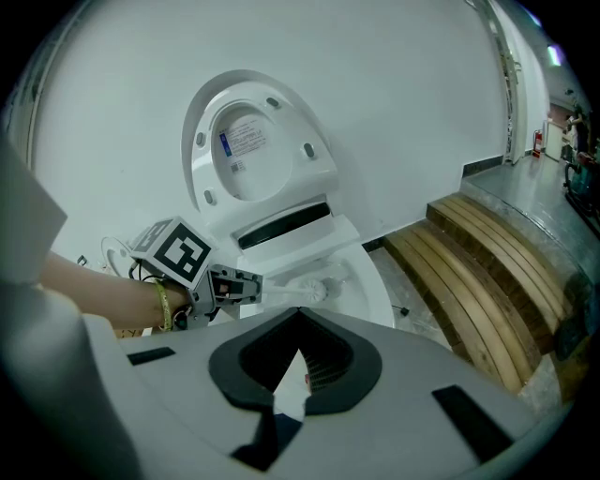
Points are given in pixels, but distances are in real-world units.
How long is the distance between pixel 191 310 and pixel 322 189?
38.0 cm

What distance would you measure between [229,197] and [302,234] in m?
0.230

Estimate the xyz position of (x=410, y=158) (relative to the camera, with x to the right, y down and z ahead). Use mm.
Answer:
(544, -399, 533)

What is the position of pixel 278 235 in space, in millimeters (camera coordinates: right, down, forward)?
(-60, -12, 408)

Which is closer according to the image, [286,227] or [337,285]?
[286,227]

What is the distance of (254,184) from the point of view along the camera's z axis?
1.377 ft

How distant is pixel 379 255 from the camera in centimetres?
81.1

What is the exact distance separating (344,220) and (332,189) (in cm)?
11.3

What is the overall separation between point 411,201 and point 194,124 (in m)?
1.044

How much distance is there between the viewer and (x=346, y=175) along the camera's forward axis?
572 millimetres

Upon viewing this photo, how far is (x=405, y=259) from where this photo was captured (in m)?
0.631

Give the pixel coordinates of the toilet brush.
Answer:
(303,292)

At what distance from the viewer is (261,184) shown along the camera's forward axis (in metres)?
0.420

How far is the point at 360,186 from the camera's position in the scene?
0.605 meters

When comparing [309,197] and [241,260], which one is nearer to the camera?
[309,197]

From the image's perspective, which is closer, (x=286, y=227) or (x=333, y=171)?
(x=333, y=171)

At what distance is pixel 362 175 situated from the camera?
1.890ft

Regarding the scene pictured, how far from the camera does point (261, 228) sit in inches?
16.60
